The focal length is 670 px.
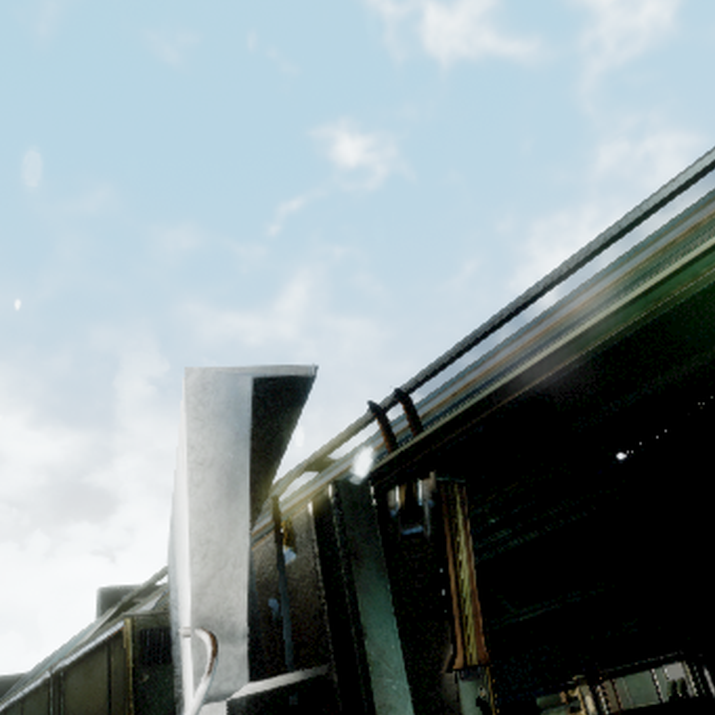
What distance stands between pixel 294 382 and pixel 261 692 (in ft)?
2.62

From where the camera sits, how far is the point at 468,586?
2.13m

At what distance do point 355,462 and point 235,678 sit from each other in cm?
142

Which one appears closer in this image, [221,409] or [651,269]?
[221,409]

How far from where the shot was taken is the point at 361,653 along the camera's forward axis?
2027mm

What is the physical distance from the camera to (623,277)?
199cm

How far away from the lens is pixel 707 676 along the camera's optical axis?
9.00 meters

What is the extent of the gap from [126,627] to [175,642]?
1236mm

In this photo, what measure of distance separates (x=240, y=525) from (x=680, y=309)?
4337 millimetres

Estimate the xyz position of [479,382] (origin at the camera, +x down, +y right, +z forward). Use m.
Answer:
(0.10, 0.44, 2.35)

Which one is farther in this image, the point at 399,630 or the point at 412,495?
the point at 412,495

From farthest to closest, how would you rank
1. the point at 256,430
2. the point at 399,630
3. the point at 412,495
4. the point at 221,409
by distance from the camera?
the point at 412,495, the point at 399,630, the point at 256,430, the point at 221,409

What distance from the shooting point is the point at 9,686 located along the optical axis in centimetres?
900

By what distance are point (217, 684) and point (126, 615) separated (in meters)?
2.07

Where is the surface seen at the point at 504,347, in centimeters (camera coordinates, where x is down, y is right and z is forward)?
(-3, 56, 252)

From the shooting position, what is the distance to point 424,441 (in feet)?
7.09

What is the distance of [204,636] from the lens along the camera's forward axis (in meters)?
1.52

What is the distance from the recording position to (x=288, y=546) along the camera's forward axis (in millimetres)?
2542

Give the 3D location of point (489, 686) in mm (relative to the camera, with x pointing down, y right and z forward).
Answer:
(1063, 425, 2040)

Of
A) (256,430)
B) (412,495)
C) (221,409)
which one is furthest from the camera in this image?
(412,495)

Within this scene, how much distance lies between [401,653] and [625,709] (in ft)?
31.3

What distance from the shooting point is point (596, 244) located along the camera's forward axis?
112 inches
